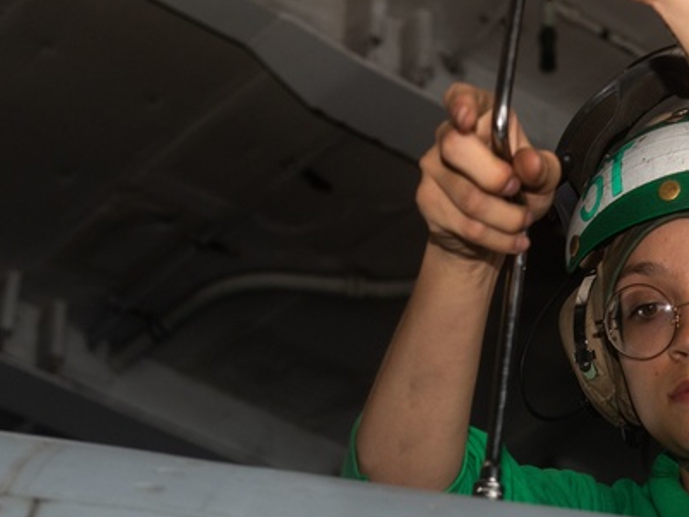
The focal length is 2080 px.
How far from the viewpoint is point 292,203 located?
24.7 feet

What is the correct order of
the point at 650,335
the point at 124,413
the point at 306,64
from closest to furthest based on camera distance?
the point at 650,335 < the point at 306,64 < the point at 124,413

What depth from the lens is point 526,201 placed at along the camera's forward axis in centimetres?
219

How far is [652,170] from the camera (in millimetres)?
2665

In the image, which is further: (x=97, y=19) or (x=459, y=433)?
(x=97, y=19)

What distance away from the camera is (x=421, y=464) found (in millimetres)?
2515

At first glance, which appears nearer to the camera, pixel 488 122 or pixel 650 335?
pixel 488 122

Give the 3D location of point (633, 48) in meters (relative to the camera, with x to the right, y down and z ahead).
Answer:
(0.92, -0.67, 6.68)

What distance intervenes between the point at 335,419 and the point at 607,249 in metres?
6.15

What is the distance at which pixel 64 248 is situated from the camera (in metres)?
7.79

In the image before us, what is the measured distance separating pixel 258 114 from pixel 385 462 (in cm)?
465

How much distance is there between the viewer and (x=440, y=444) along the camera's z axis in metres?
2.50

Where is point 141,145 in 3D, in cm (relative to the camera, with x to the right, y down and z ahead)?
(-71, -39, 725)

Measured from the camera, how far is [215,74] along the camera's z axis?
6.94 meters

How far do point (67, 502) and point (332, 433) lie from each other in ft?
24.2

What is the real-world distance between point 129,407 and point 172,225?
0.94 meters

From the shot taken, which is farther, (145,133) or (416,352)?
(145,133)

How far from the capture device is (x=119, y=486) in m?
1.63

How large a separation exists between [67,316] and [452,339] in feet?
18.8

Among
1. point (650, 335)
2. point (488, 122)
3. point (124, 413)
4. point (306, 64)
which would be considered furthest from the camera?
point (124, 413)

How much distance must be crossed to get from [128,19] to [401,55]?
90cm

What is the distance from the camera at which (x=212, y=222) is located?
7628 millimetres

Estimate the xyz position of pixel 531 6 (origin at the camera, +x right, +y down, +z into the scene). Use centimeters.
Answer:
(61, -82, 683)
